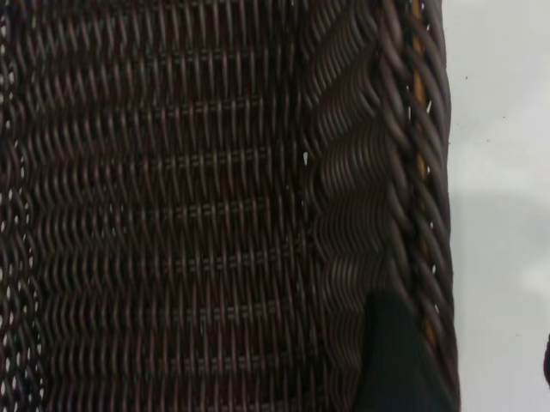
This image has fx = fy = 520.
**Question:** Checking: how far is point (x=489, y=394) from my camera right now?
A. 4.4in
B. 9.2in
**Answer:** B.

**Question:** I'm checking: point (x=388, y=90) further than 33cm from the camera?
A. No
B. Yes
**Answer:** A.

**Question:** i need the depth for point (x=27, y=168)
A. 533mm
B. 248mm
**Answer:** B.

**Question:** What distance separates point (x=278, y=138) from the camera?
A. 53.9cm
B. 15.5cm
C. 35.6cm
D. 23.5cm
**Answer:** D.

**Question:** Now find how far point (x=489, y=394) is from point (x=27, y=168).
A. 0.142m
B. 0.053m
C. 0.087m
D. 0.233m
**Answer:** D.

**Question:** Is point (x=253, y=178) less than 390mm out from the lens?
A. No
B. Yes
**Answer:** B.

